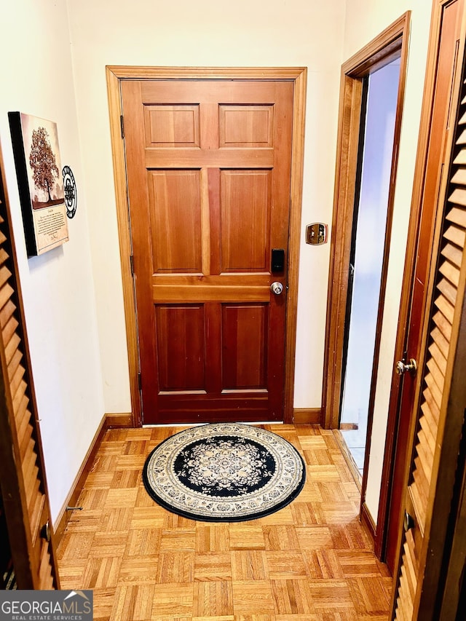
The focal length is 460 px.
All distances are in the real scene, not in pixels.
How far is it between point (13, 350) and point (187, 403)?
2080mm

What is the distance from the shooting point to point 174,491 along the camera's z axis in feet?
7.68

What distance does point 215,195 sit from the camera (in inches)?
102

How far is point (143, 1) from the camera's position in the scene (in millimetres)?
2322

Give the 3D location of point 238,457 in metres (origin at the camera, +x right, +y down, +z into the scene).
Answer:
(0.03, 0.83, 2.61)

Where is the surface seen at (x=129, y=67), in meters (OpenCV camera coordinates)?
(-0.53, -1.26, 2.39)

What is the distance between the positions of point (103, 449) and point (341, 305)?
164cm

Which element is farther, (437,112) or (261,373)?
(261,373)

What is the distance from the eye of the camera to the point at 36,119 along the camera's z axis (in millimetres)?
1814

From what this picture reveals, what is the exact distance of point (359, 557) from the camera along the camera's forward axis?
195cm

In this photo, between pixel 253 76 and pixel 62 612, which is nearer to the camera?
pixel 62 612

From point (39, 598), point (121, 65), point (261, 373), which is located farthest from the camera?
point (261, 373)

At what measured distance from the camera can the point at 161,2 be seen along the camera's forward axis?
233 centimetres

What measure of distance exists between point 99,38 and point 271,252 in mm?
1435

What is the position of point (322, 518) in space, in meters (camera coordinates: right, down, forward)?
(0.42, 0.98, 2.17)

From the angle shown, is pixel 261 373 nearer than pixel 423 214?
No

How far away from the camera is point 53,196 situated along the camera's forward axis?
79.4 inches

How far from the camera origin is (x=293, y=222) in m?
2.64

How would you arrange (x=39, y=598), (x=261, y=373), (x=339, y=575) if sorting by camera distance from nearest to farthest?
1. (x=39, y=598)
2. (x=339, y=575)
3. (x=261, y=373)

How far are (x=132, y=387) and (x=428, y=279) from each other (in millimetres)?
2226

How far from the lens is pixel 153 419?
295 cm

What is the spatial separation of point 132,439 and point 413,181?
2132 mm

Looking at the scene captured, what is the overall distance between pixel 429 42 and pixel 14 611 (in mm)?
1895
